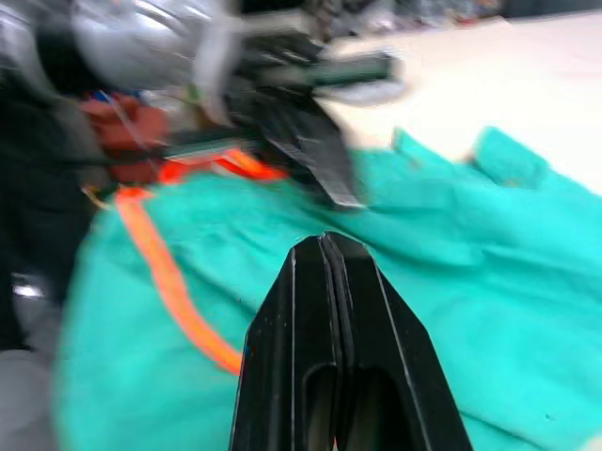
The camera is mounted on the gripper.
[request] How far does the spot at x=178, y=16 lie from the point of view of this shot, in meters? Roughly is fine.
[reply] roughly 0.21 meters
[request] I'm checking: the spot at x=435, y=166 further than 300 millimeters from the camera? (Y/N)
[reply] N
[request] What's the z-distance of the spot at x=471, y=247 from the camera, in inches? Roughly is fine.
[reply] roughly 7 inches
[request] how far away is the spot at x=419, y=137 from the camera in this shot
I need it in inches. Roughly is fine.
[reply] roughly 12 inches
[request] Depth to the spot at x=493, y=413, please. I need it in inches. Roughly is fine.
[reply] roughly 5 inches
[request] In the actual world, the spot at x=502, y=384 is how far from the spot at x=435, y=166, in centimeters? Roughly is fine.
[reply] roughly 15 centimeters
